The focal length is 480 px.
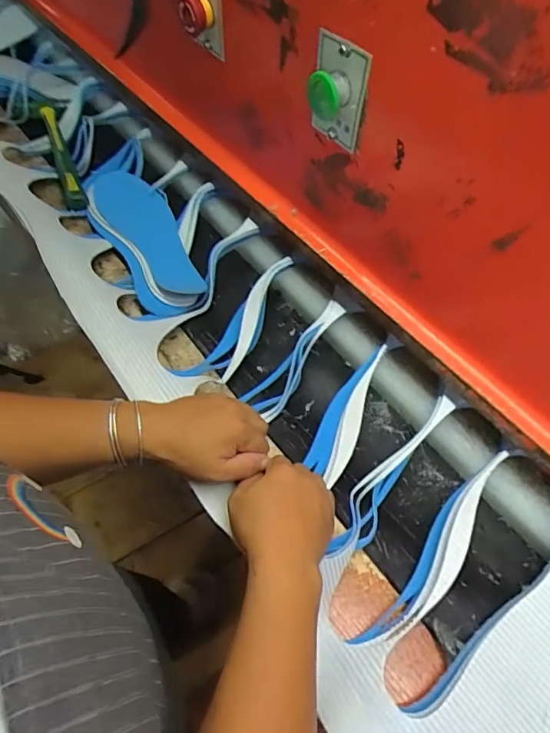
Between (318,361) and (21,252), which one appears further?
(21,252)

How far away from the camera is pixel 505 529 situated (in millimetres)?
514

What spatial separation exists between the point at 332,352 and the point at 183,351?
0.19 meters

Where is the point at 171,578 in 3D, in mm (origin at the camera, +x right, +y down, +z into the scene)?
(-265, 543, 1227)

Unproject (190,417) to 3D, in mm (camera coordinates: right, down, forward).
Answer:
(-77, 47, 436)

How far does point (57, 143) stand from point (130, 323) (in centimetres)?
36.8

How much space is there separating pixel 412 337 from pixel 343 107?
238mm

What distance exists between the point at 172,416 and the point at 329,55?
34.7 cm

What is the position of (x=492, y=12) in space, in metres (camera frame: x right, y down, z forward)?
(0.141, -0.229, 0.310)

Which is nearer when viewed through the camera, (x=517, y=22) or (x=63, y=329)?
(x=517, y=22)

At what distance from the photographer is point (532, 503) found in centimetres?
49.1

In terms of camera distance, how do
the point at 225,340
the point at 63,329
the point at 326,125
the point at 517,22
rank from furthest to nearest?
the point at 63,329 → the point at 225,340 → the point at 326,125 → the point at 517,22

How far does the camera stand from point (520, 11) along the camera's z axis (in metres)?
0.29

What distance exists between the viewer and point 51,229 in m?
0.61

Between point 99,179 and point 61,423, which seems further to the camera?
point 99,179

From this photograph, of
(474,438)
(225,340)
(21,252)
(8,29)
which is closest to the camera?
(474,438)

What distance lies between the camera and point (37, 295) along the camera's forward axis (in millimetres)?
1451

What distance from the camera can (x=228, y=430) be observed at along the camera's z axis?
1.417 ft

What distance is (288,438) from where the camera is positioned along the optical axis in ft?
1.76

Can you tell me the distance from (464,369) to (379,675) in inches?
11.52

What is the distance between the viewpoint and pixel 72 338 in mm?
1627

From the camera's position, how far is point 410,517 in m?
0.52

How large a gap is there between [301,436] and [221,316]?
0.20m
